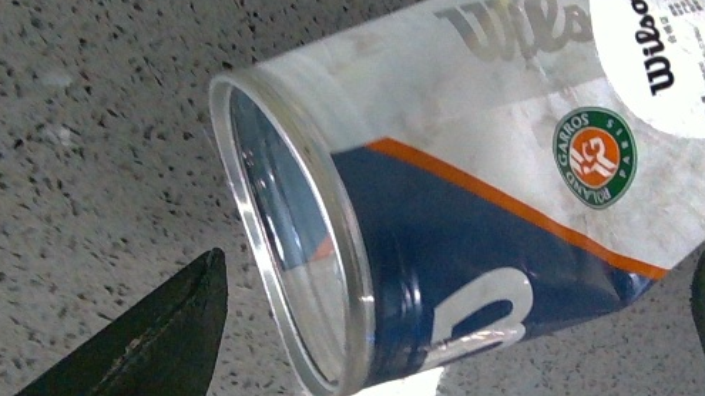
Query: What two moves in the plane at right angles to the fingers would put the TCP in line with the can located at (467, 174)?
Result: 5 millimetres to the right, 7 millimetres up
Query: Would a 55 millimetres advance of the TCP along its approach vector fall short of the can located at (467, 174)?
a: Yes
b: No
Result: b
